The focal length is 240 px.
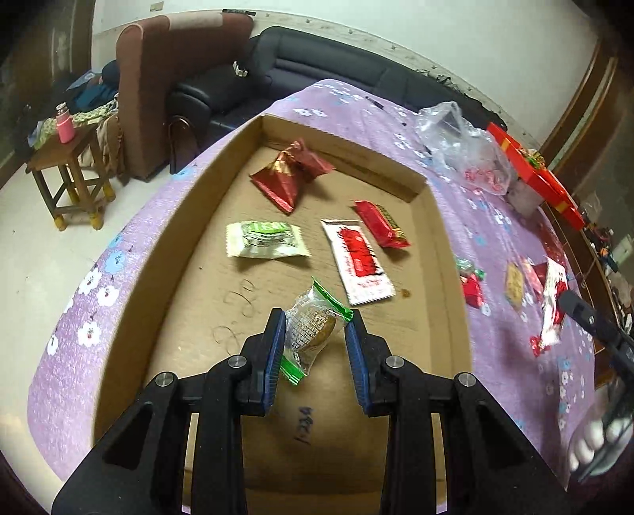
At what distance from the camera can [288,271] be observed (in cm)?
16.9

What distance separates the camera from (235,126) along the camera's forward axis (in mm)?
952

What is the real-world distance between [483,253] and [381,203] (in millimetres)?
170

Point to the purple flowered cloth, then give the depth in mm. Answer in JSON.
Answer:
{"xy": [495, 246], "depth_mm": 303}

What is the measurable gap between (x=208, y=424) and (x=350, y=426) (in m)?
0.105

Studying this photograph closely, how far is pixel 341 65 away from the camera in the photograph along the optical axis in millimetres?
1097

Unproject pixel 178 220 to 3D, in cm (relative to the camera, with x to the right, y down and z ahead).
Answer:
(-8.1, -2.3, 12.9)

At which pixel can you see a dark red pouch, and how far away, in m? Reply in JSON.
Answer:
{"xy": [287, 178], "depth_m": 0.193}

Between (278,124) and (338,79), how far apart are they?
130.9 centimetres

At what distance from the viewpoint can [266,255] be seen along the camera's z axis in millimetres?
161

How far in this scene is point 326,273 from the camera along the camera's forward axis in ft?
0.582

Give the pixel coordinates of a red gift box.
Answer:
(535, 174)

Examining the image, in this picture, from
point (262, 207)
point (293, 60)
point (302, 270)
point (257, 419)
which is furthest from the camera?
point (293, 60)

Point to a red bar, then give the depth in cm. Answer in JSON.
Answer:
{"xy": [382, 224], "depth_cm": 20.8}

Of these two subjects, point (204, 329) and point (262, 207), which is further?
point (262, 207)

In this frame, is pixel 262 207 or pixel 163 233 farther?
pixel 262 207

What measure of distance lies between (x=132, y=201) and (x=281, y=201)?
4.297 feet

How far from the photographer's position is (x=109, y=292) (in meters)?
0.118

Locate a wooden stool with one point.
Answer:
[67,174]

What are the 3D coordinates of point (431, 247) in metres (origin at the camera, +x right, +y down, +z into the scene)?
(0.115, -0.012, 0.220)

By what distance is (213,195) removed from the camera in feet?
0.558

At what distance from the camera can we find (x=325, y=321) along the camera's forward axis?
0.392 feet

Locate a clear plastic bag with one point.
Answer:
[464,147]
